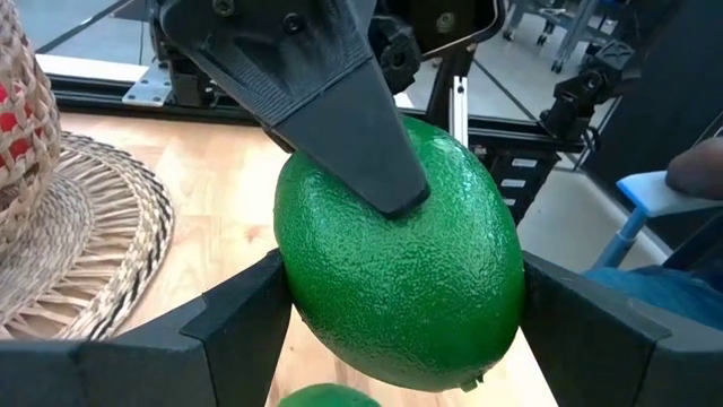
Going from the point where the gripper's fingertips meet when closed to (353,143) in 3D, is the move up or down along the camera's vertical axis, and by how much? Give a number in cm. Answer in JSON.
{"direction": "up", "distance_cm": 3.4}

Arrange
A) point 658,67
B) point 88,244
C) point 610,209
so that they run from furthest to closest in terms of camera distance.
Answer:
1. point 610,209
2. point 658,67
3. point 88,244

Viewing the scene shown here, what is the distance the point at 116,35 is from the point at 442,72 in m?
3.224

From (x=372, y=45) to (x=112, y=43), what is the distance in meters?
3.310

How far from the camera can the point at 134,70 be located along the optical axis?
58.9cm

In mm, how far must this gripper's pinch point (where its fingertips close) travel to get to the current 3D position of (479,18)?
122

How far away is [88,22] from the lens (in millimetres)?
2703

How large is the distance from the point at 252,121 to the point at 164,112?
0.115 meters

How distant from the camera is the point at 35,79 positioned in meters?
0.259

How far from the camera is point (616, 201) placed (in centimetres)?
210.2

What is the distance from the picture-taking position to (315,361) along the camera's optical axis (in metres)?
0.273

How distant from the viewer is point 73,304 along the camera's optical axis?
0.884 feet

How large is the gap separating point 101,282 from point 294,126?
289 mm

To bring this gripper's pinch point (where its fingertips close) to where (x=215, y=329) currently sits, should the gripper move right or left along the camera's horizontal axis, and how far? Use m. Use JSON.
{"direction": "left", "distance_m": 0.036}

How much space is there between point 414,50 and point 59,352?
15.9cm

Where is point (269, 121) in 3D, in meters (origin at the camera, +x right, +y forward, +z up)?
(-0.023, 0.089, 0.021)

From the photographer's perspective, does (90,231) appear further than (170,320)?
Yes

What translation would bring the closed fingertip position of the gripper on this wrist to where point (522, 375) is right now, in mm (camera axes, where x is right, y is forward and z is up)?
(117, 182, -116)

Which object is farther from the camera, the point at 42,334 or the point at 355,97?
the point at 42,334

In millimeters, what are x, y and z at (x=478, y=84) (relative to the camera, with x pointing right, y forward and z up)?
(1018, 3253, 1097)

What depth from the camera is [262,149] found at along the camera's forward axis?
47.8cm

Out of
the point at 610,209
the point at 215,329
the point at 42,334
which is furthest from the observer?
the point at 610,209

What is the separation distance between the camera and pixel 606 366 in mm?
67

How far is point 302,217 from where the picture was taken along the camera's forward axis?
9.1cm

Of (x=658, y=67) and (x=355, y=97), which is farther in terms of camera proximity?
(x=658, y=67)

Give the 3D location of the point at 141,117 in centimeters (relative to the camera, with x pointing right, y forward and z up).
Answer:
(-29.9, 48.7, 12.1)

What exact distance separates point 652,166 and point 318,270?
237.0 cm
